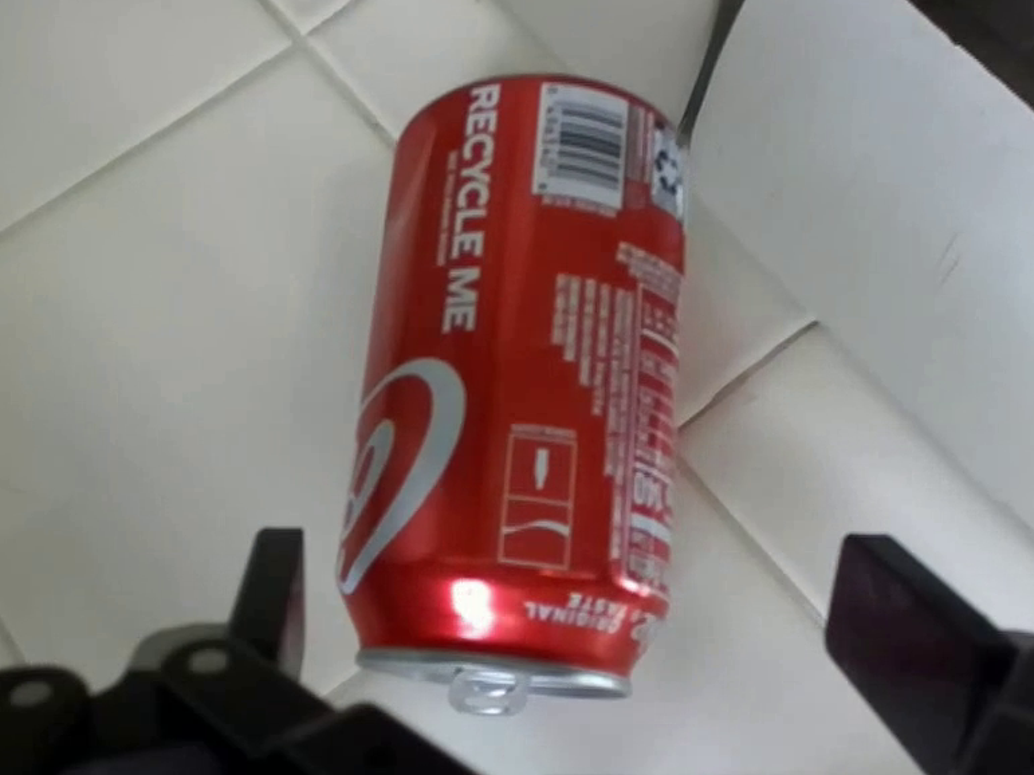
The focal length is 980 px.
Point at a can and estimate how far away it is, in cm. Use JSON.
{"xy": [515, 374], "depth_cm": 18.1}
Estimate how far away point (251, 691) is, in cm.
11.0
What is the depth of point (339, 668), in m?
0.23
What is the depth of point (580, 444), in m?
0.18
